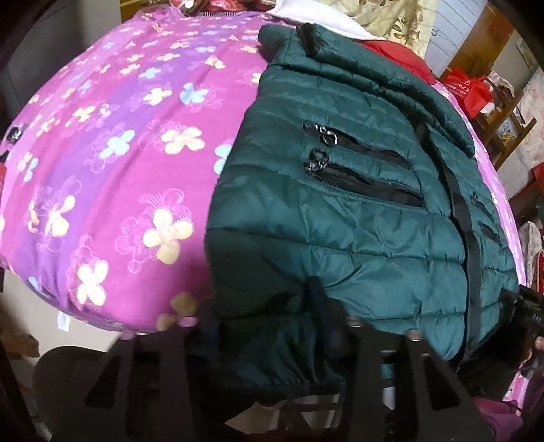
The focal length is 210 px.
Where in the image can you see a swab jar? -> I can't tell, because I don't see any swab jar.
Find a bed. Give the pixel, then the depth in metres. -> x=119, y=153, 0.152 m
From where this photo was taken, how far away is the green jacket near x=340, y=221 (metres)? Answer in a sentence. -> It's roughly 0.124 m from the lens.
